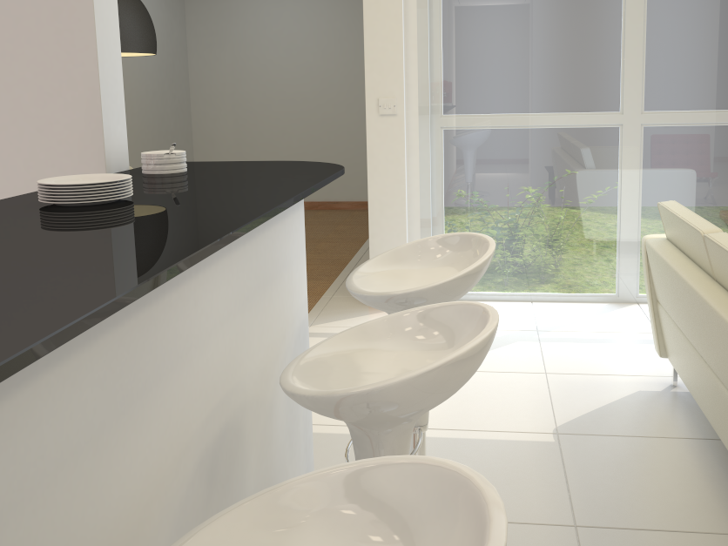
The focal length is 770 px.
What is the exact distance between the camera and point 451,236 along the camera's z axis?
95.7 inches

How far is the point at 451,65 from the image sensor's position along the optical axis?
196 inches

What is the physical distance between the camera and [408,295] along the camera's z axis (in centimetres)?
208

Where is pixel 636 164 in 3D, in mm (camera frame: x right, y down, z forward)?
(1776, -708, 4940)

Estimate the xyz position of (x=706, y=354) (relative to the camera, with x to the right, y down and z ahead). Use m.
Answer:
(1.23, 0.29, 2.76)

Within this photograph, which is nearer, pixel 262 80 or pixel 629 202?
pixel 629 202

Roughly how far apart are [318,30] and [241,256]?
7778 mm

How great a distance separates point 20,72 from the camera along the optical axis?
2396mm

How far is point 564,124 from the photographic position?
16.2ft

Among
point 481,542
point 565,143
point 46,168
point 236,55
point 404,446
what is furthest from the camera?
point 236,55

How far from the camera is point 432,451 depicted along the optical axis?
320 centimetres

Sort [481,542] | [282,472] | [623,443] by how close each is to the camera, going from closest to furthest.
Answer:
1. [481,542]
2. [282,472]
3. [623,443]

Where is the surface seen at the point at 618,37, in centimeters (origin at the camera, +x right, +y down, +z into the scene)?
(163, -150, 478)

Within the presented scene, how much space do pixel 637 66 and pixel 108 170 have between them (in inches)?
142

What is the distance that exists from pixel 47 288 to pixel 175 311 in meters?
0.40

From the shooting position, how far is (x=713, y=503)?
2.74m

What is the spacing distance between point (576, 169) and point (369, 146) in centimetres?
138

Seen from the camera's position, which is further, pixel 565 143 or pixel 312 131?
pixel 312 131

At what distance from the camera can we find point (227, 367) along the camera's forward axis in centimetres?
171

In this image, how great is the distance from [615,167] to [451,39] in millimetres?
1366

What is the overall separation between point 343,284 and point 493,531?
5.08 meters

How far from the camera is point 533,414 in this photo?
3.50 m
